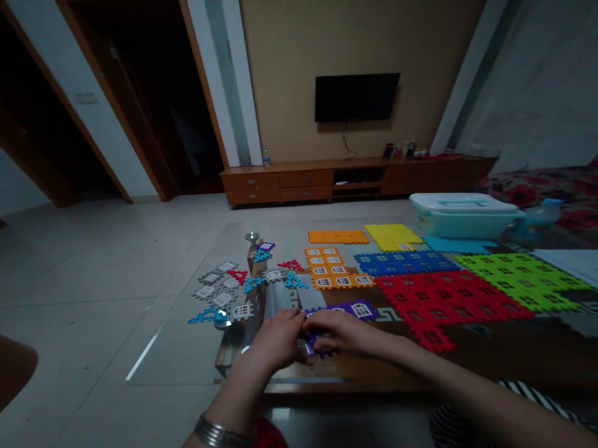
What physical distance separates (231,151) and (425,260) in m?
2.004

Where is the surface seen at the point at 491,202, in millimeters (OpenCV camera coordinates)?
(623, -95, 685)

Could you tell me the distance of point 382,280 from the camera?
0.499 metres

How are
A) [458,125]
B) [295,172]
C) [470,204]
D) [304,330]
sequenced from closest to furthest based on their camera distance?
[304,330] → [470,204] → [295,172] → [458,125]

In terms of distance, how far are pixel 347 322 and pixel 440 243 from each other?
0.530 m

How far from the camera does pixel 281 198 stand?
2.004 meters

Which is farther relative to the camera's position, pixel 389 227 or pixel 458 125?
pixel 458 125

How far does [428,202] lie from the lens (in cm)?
70.3

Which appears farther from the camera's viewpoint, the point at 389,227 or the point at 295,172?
the point at 295,172

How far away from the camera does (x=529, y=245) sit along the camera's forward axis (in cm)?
66.8

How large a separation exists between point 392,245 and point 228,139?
1.931 meters

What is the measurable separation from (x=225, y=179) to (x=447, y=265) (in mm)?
1687

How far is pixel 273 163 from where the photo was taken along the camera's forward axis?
205.3 cm

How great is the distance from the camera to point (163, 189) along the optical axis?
2324mm

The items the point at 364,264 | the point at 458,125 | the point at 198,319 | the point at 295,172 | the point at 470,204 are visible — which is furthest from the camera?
the point at 458,125

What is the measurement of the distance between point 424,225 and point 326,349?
0.609 meters

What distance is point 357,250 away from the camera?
24.54 inches

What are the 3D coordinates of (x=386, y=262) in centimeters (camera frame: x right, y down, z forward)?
(23.9, 14.1, 56.4)

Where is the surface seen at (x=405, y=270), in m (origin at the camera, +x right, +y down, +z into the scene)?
(0.272, 0.158, 0.534)

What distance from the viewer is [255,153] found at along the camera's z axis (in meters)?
1.925

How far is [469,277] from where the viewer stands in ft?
1.695

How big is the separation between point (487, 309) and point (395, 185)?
72.98 inches
